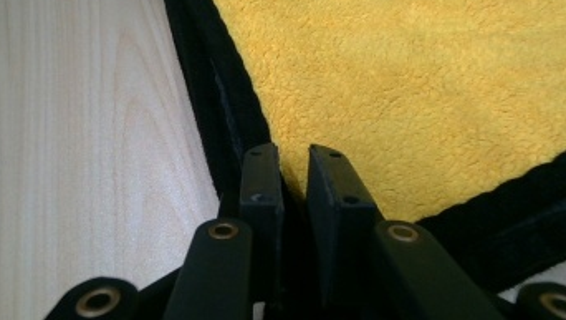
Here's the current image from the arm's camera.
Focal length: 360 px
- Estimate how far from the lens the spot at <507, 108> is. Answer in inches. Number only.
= 4.5
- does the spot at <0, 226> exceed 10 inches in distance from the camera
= Nope
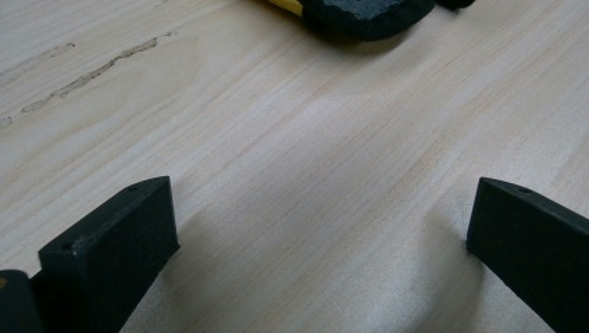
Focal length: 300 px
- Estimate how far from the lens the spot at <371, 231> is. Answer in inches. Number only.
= 4.0
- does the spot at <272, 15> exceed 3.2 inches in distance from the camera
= Yep
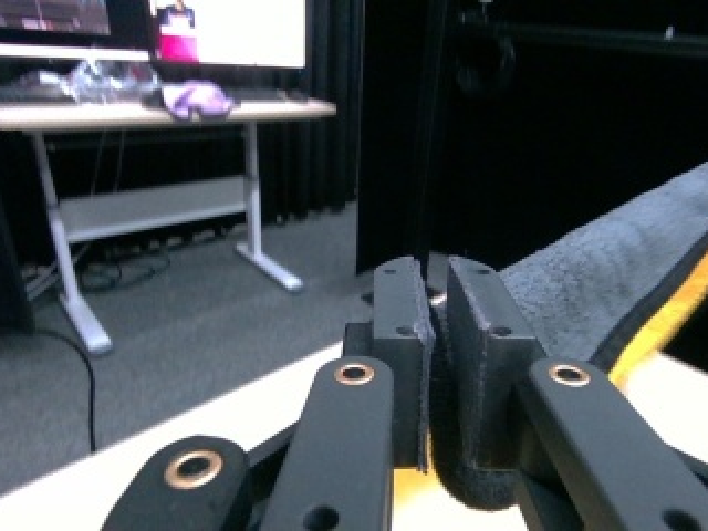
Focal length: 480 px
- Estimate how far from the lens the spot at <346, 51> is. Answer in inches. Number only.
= 99.7
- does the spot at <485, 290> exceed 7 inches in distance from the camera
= Nope
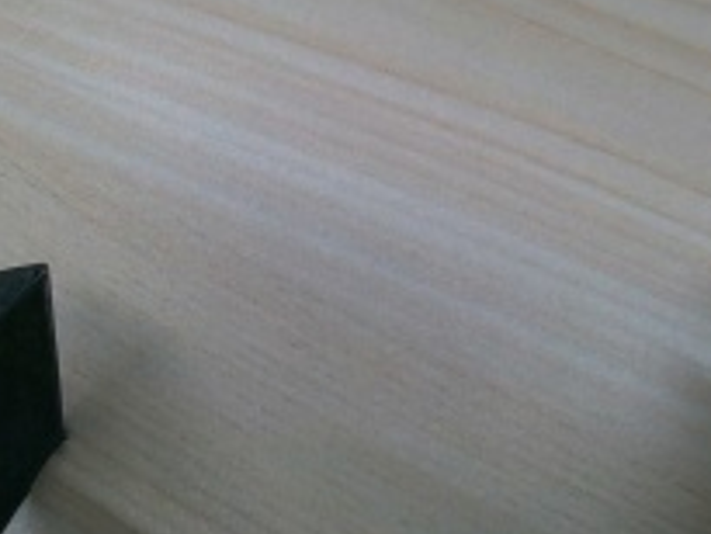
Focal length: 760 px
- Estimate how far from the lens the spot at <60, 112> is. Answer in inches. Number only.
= 4.7
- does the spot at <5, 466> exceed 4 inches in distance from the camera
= Nope
